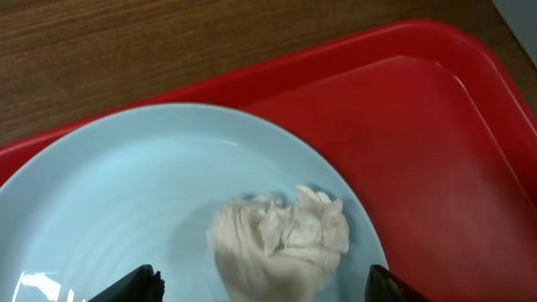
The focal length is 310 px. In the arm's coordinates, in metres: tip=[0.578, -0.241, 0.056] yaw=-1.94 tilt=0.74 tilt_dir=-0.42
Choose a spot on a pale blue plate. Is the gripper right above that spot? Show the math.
Pale blue plate: pixel (122, 209)
Going straight down, the gripper lands at: (256, 273)
Gap right in the image ≈ -0.067 m
Gap up in the image ≈ 0.030 m
Image right, in the arm's axes = (cos(yaw), sin(yaw)) = (cos(-1.94), sin(-1.94)) = (-0.361, -0.933)
Image up, in the arm's axes = (-sin(yaw), cos(yaw)) = (0.933, -0.361)
Move = gap right × image right + gap up × image up = -0.067 × (-0.361, -0.933) + 0.030 × (0.933, -0.361) = (0.052, 0.052) m
Goal = tip + move = (0.578, -0.241) + (0.052, 0.052) = (0.630, -0.189) m
Distance to move = √(0.052² + 0.052²) = 0.074 m
Lined up (within 0.02 m)? 0.074 ≥ 0.02, so no
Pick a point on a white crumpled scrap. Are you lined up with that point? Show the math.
White crumpled scrap: pixel (278, 248)
Going straight down, the gripper lands at: (256, 273)
Gap right in the image ≈ 0.010 m
Gap up in the image ≈ 0.013 m
Image right, in the arm's axes = (cos(yaw), sin(yaw)) = (cos(-1.94), sin(-1.94)) = (-0.361, -0.933)
Image up, in the arm's axes = (-sin(yaw), cos(yaw)) = (0.933, -0.361)
Move = gap right × image right + gap up × image up = 0.010 × (-0.361, -0.933) + 0.013 × (0.933, -0.361) = (0.009, -0.014) m
Goal = tip + move = (0.578, -0.241) + (0.009, -0.014) = (0.587, -0.255) m
Distance to move = √(0.009² + (-0.014)²) = 0.017 m
Lined up (within 0.02 m)? 0.017 < 0.02, so yes
